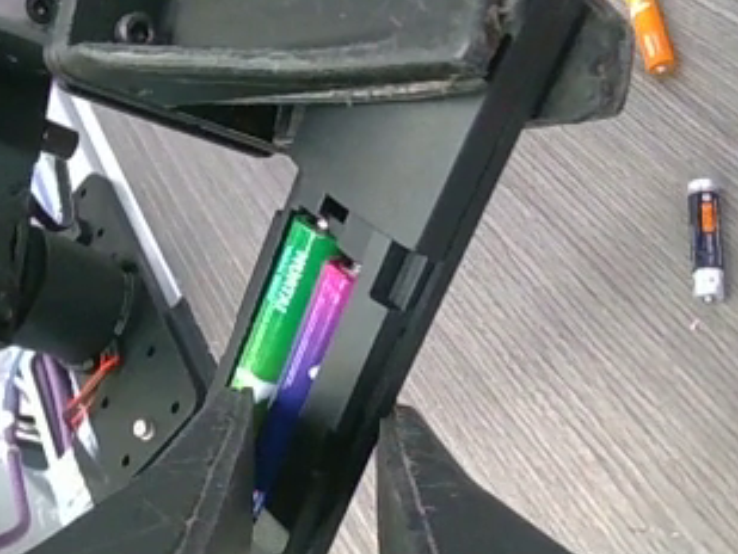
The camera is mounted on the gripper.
Camera-to-purple battery seen at <323, 323> range? In millimeters, please. Answer: 139 mm
Judging from the image, how far is pixel <560, 390> from the purple battery seen at <323, 323>? In millimeters, please. Answer: 215 mm
in the picture how much farther away pixel <41, 376> is than pixel <8, 156>
In millimeters, please. Answer: 256 mm
Could you estimate how far pixel <366, 216> is from the camera? In millimeters, please. Answer: 133 mm
